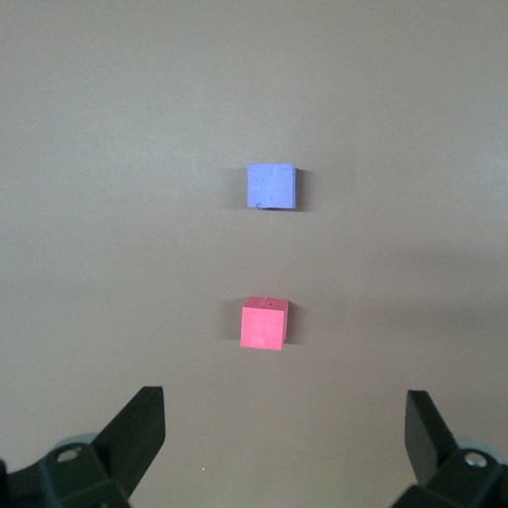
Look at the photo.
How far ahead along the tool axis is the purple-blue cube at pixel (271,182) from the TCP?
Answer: Only counting the approach direction, the purple-blue cube at pixel (271,182) is forward of the fingertip plane by 402 mm.
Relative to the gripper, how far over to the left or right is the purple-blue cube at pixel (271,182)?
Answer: The left-right offset of the purple-blue cube at pixel (271,182) with respect to the end effector is 44 mm to the left.
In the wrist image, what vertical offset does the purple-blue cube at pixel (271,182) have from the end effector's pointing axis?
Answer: The vertical component of the purple-blue cube at pixel (271,182)'s offset from the gripper axis, in the wrist image, is 130 mm up.
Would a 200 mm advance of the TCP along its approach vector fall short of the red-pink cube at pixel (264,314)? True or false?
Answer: True.
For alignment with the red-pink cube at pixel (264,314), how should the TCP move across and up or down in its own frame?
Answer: The alignment correction needed for the red-pink cube at pixel (264,314) in the end effector's frame is 57 mm to the left and 54 mm down.
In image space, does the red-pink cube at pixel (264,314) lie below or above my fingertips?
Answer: The red-pink cube at pixel (264,314) appears above the fingertips in the frame.
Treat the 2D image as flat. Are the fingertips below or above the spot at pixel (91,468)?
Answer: The fingertips appear above the spot at pixel (91,468) in the 2D image.
